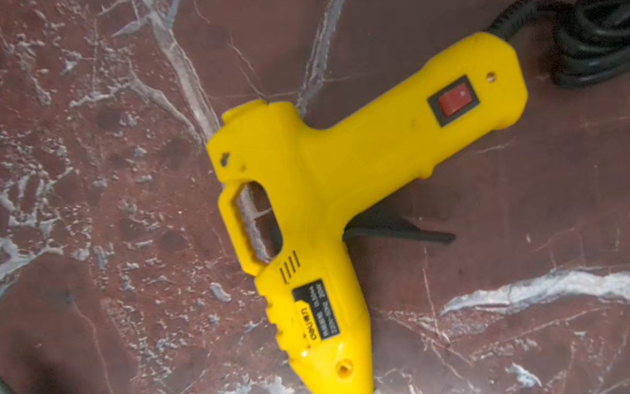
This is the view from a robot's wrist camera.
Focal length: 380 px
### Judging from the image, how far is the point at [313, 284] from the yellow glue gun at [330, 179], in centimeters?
about 3.5 centimeters

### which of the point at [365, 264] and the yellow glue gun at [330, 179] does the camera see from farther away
the point at [365, 264]

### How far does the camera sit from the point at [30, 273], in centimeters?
about 17.6 centimeters

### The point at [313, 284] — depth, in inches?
about 5.2 inches

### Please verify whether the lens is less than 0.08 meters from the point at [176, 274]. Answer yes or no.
no

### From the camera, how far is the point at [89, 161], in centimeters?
about 17.0 centimeters

